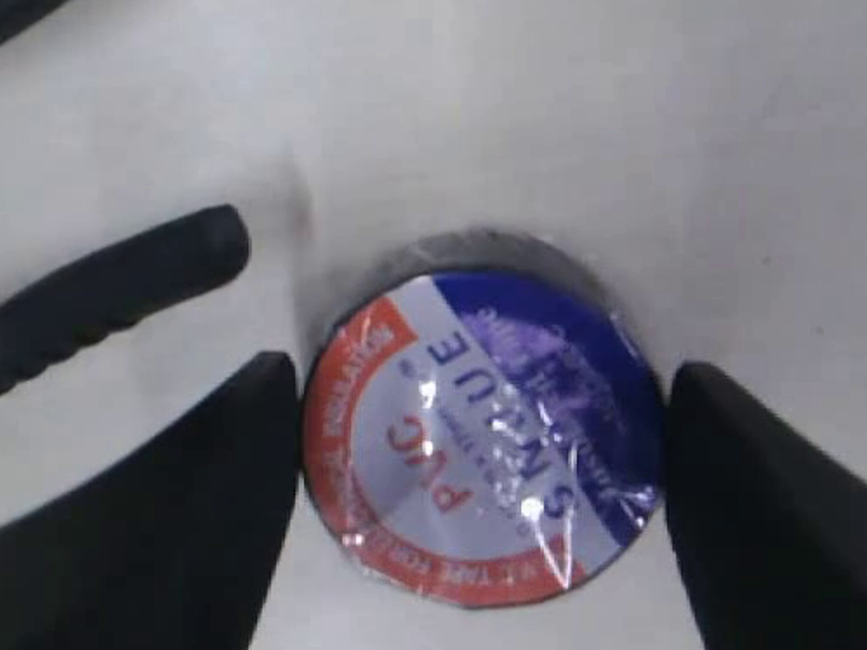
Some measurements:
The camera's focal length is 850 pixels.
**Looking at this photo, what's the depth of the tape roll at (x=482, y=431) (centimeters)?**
The camera is 12.0 centimetres from the tape roll at (x=482, y=431).

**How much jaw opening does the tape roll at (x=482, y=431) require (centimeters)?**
Roughly 4.0 centimetres.

